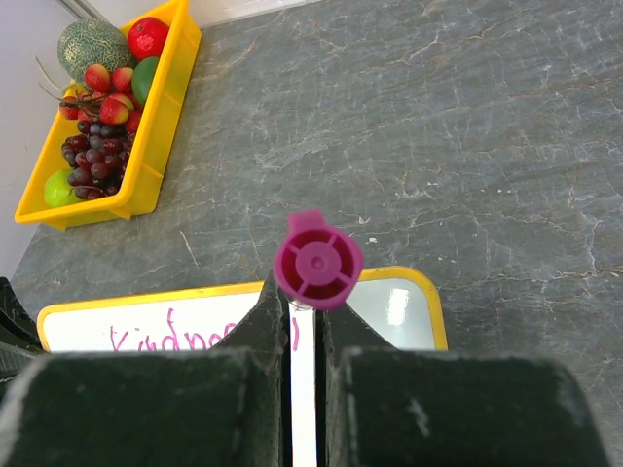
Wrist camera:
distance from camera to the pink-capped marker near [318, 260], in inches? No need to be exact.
It's roughly 3in from the lens.

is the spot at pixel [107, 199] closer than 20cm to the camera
no

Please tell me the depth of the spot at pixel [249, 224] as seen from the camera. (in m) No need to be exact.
Maybe 0.43m.

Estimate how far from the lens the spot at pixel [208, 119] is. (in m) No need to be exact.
About 0.54m from the camera.

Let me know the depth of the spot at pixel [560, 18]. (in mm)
The spot at pixel [560, 18] sits about 360mm away.

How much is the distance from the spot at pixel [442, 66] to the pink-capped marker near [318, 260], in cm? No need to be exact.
Somewhere around 39cm.

